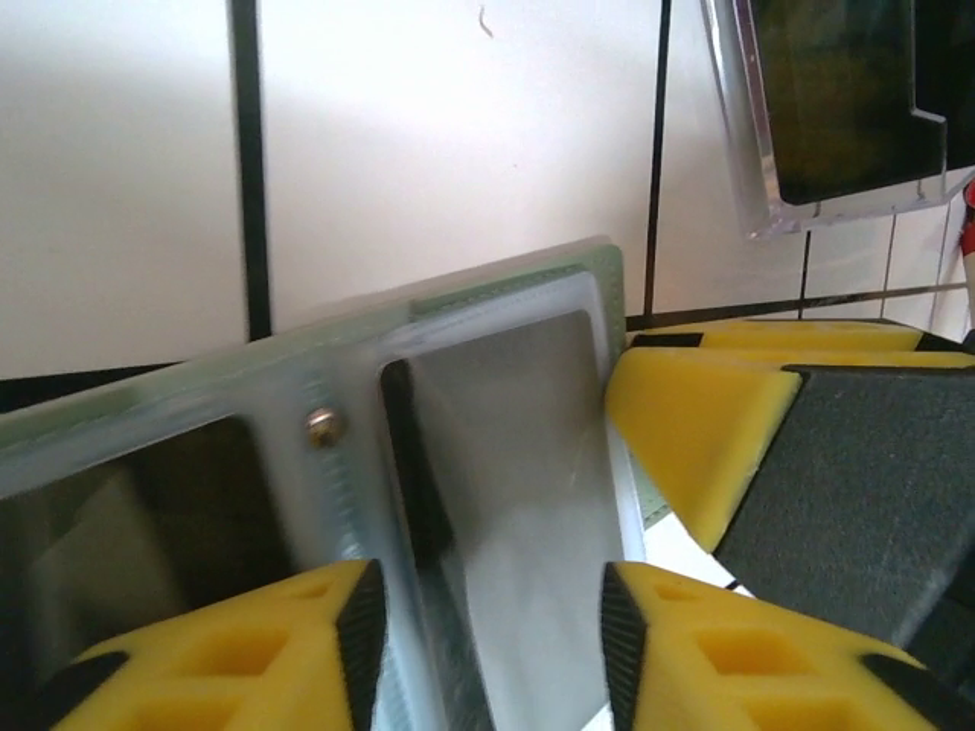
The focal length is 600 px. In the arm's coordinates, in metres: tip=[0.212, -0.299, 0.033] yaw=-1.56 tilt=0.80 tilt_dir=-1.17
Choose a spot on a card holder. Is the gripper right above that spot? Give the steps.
Card holder: pixel (503, 396)
Spot straight below the gripper: (411, 542)
Gap right in the picture: about 0.023 m
Gap up in the picture: about 0.024 m
Picture right, in the arm's axes = (cos(yaw), sin(yaw)) = (cos(-1.56), sin(-1.56)) = (0.011, -1.000)
Picture up, in the arm's axes = (-sin(yaw), cos(yaw)) = (1.000, 0.011)
Move = gap right * picture right + gap up * picture up = 0.023 * (0.011, -1.000) + 0.024 * (1.000, 0.011) = (0.024, -0.023) m
New position = tip + move = (0.212, -0.299) + (0.024, -0.023) = (0.236, -0.322) m
Length of the move = sqrt(0.024^2 + (-0.023)^2) = 0.033 m
Lined up (within 0.02 m)? 0.033 >= 0.02, so no
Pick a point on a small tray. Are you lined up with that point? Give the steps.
Small tray: pixel (742, 153)
Spot straight below the gripper: (411, 542)
Gap right in the picture: about 0.117 m
Gap up in the picture: about 0.081 m
Picture right, in the arm's axes = (cos(yaw), sin(yaw)) = (cos(-1.56), sin(-1.56)) = (0.011, -1.000)
Picture up, in the arm's axes = (-sin(yaw), cos(yaw)) = (1.000, 0.011)
Move = gap right * picture right + gap up * picture up = 0.117 * (0.011, -1.000) + 0.081 * (1.000, 0.011) = (0.082, -0.116) m
New position = tip + move = (0.212, -0.299) + (0.082, -0.116) = (0.294, -0.415) m
Length of the move = sqrt(0.082^2 + (-0.116)^2) = 0.142 m
Lined up (within 0.02 m)? 0.142 >= 0.02, so no
